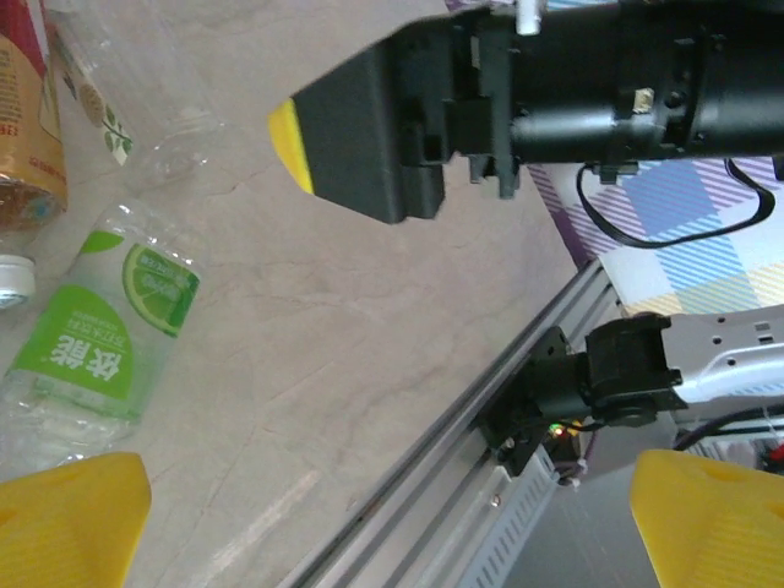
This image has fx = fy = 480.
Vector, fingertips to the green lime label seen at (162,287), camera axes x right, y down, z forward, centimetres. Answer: [-10.9, -3.9, 14.0]
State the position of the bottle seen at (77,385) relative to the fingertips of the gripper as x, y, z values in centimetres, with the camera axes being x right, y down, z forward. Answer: [-12.9, 0.2, 10.6]
